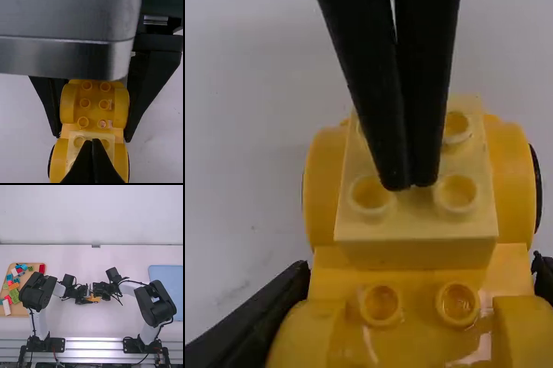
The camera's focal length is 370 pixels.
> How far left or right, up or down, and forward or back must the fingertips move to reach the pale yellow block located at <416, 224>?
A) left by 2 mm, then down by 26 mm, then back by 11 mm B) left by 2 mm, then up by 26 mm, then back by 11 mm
B
